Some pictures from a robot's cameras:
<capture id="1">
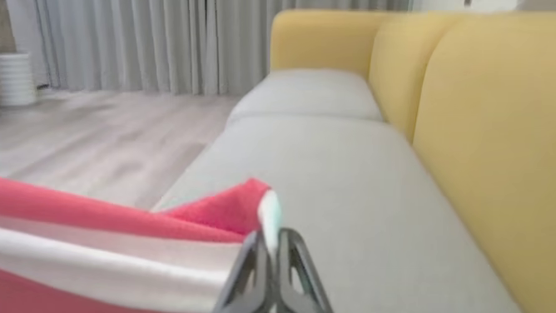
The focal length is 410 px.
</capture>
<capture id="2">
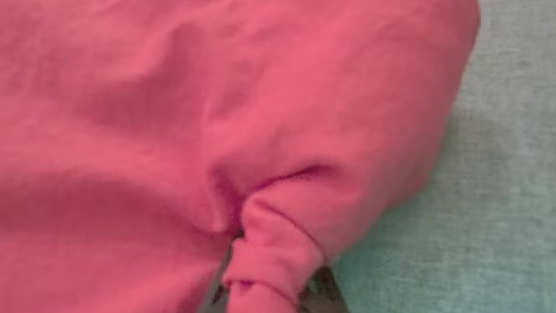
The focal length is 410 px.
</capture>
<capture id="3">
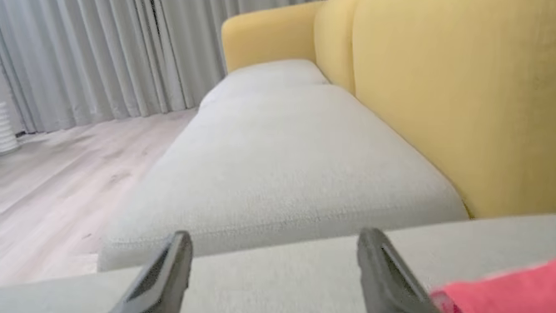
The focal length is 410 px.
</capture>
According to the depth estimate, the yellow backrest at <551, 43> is 0.47 metres from the camera.
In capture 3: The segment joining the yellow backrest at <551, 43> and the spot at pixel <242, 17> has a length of 2.51 metres.
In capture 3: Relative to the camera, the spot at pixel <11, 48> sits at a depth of 3.48 metres.
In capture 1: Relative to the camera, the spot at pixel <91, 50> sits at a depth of 3.43 metres.
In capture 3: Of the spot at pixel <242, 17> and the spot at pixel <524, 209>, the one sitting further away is the spot at pixel <242, 17>.
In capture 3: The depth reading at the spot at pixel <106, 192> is 1.81 metres.
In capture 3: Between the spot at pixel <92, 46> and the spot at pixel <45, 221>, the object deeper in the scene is the spot at pixel <92, 46>.
